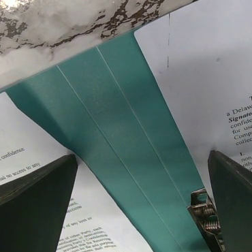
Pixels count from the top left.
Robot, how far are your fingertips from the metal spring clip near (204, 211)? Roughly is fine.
7 cm
